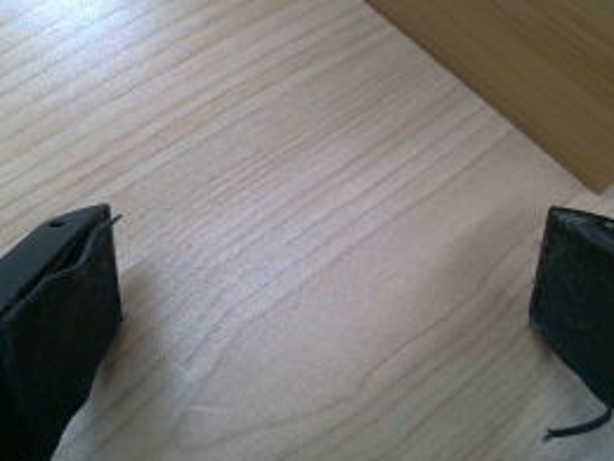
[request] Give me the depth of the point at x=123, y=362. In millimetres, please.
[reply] approx. 96mm
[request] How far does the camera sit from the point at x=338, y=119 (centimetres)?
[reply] approx. 12.3cm
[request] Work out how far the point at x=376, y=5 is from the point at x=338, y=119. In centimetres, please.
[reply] approx. 3.8cm
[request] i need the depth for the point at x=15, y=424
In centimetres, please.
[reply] approx. 6.0cm
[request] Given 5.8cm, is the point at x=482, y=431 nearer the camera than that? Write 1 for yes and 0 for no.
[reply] 0
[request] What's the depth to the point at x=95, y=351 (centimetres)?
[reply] approx. 7.8cm
